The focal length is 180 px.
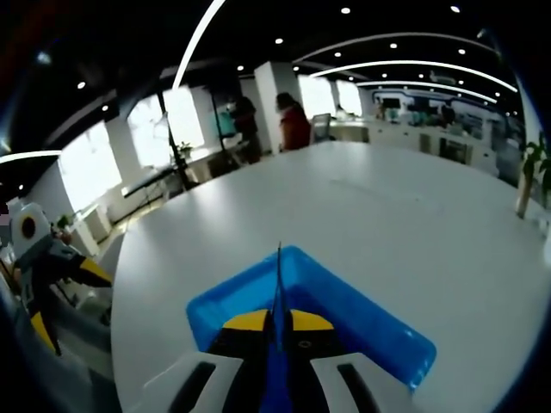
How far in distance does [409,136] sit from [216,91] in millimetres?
2324

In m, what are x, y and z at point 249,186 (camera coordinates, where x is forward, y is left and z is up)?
(0.541, 0.086, 0.106)

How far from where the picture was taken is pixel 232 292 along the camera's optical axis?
0.158m

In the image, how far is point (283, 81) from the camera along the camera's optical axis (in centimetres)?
317.4

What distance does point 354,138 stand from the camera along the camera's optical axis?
2.703 meters

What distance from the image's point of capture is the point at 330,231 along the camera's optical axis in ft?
0.930

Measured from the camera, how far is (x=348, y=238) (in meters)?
0.258

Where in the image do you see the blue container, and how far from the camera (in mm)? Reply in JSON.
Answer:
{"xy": [362, 322], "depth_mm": 122}

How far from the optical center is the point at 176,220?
1.432 ft

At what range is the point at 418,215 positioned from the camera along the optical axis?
0.866 ft

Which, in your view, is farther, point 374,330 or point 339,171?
point 339,171

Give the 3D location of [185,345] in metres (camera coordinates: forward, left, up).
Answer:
(0.148, 0.102, -0.137)

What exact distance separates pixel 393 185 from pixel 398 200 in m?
0.086

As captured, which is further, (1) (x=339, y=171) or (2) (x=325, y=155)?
(2) (x=325, y=155)

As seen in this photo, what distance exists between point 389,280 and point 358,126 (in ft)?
10.131

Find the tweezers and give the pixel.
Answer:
(279, 280)

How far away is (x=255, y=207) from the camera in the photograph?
0.406 meters

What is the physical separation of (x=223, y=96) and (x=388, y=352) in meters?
2.120

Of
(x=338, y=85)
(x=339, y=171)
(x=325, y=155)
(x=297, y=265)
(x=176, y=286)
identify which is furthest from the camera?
(x=338, y=85)
